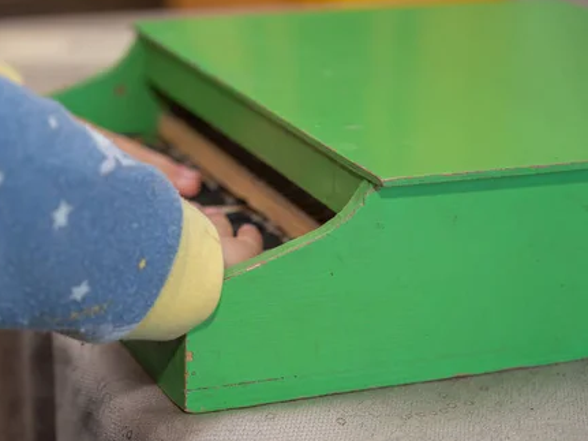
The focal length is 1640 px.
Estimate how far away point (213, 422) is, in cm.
94.2
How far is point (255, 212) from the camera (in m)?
1.124
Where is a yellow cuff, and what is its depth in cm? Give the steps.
Location: (187, 283)
Edge pixels: (164, 340), (210, 223)
Size in the image = √((210 - 164)² + (340 - 223)²) = 126 px
True size ≈ 7.0 cm
Depth = focal length × true size / size in the image = 1640 × 7.0 / 126 = 91.1 cm
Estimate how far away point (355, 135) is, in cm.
100.5
